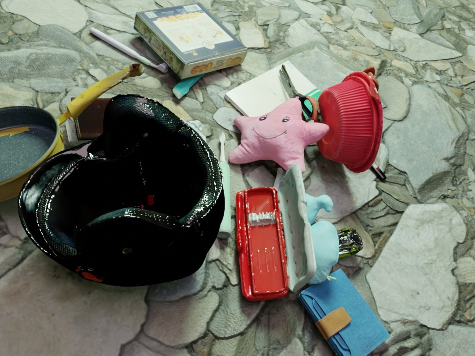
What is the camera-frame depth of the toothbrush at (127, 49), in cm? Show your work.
Opposite edges: (89, 31), (167, 70)
True size across the line of sight ≈ 18.2 cm
Apparent size = sqrt((167 - 89)^2 + (70 - 31)^2) = 87 px
Focal length ≈ 450 px
Distance = focal length * true size / apparent size = 450 * 18.2 / 87 = 94.1 cm
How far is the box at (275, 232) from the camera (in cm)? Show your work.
Opposite edges: (278, 172), (294, 291)
True size across the line of sight ≈ 19.3 cm
Apparent size = sqrt((294 - 278)^2 + (291 - 172)^2) = 120 px
Distance = focal length * true size / apparent size = 450 * 19.3 / 120 = 72.4 cm
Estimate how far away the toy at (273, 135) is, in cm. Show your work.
Opposite edges: (235, 125), (328, 125)
True size across the line of sight ≈ 17.7 cm
Apparent size = 328 - 235 = 93 px
Distance = focal length * true size / apparent size = 450 * 17.7 / 93 = 85.6 cm
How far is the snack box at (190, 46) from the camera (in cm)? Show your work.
Opposite edges: (136, 13), (246, 55)
True size across the line of sight ≈ 25.6 cm
Apparent size = sqrt((246 - 136)^2 + (55 - 13)^2) = 118 px
Distance = focal length * true size / apparent size = 450 * 25.6 / 118 = 97.6 cm
